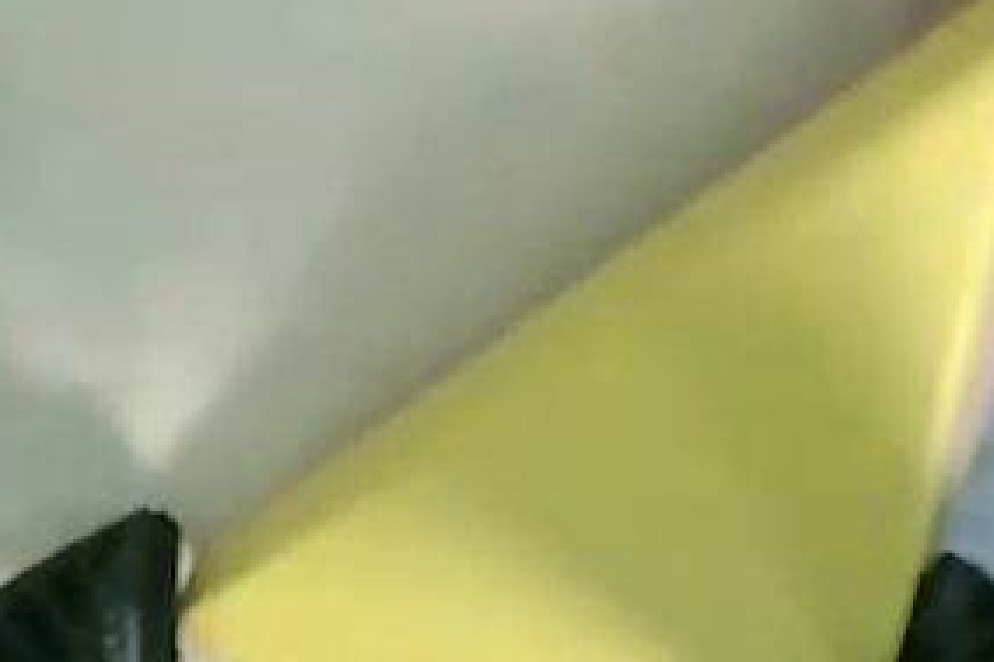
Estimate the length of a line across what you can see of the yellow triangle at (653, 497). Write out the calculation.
Real span ≈ 3.7 cm
Edge pixels: (382, 425), (923, 569)
Span in the image = √((923 − 382)² + (569 − 425)²) = 560 px
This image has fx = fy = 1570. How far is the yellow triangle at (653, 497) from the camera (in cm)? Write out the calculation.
Depth = focal length × real span ÷ span in the image = 1570 × 3.7 ÷ 560 = 10.4 cm
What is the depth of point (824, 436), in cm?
10.0
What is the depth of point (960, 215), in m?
0.095
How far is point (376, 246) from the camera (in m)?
0.106
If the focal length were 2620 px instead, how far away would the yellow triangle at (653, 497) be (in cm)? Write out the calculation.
Depth = focal length × real span ÷ span in the image = 2620 × 3.7 ÷ 560 = 17.3 cm
